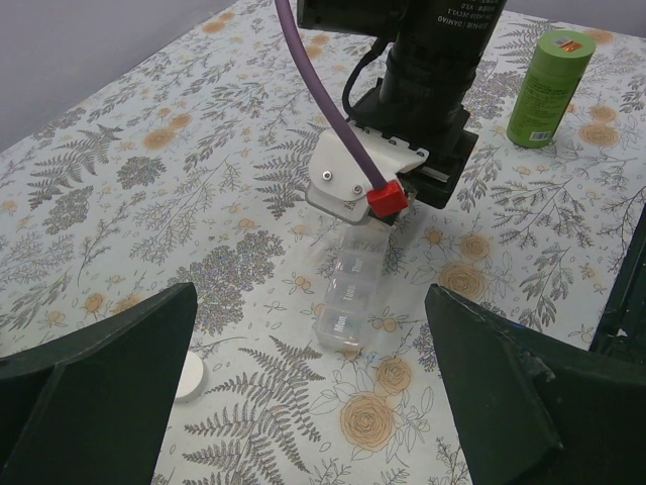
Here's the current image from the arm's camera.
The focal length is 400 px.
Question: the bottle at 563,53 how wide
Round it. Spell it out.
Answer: Five centimetres

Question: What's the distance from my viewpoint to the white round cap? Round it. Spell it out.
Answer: Thirty-one centimetres

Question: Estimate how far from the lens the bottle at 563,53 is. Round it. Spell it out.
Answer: Thirty-six centimetres

